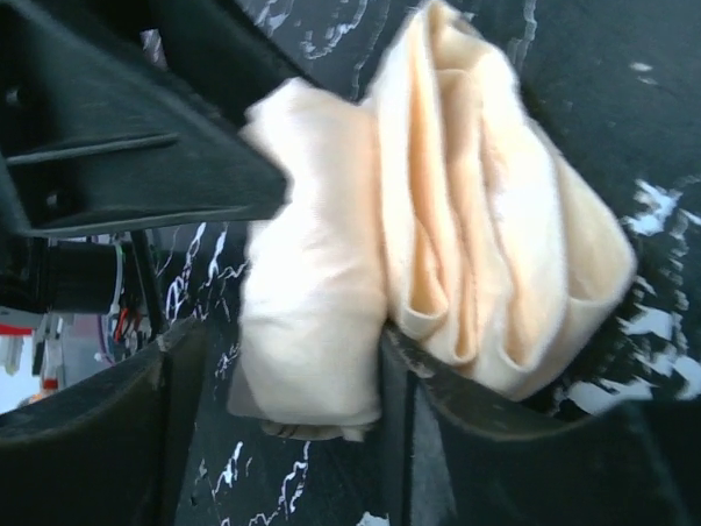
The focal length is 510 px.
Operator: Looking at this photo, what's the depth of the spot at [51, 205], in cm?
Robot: 14.3
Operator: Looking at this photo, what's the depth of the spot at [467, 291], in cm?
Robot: 11.7
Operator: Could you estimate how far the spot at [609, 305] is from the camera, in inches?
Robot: 4.0
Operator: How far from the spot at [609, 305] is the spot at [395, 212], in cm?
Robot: 5.0
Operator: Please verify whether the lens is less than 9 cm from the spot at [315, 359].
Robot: nope
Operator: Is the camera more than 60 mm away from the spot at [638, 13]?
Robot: yep
